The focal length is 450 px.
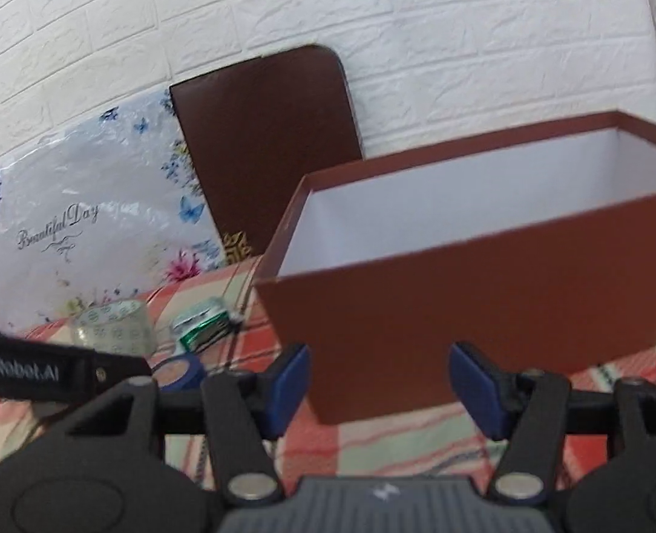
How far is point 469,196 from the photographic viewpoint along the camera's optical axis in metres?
0.355

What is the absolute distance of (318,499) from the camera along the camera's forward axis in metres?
0.055

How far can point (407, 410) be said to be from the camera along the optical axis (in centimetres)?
24.2

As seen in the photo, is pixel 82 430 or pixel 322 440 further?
pixel 322 440

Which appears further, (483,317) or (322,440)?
(322,440)

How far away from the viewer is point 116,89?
505 millimetres

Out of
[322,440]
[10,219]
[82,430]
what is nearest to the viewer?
[82,430]

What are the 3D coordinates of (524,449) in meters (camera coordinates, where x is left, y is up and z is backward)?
(-0.031, -0.030, -0.063)

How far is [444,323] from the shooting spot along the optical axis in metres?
0.210

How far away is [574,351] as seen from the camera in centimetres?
21.3

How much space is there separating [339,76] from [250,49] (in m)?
0.115

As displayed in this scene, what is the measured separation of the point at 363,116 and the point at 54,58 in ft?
1.427

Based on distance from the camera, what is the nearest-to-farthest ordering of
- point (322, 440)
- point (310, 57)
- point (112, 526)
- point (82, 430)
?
point (112, 526), point (82, 430), point (322, 440), point (310, 57)

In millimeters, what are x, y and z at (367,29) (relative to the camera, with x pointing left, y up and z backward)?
(-41, 281, -481)

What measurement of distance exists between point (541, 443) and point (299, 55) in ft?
1.633

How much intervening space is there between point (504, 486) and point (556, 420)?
0.078 ft

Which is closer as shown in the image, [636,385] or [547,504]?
[547,504]

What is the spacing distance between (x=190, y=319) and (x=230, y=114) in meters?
0.251

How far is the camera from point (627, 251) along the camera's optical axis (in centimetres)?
18.0

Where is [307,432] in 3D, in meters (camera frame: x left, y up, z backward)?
(0.014, -0.097, -0.252)

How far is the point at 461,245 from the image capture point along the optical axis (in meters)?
0.187

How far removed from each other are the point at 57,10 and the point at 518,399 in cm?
67.2

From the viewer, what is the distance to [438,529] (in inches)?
1.88
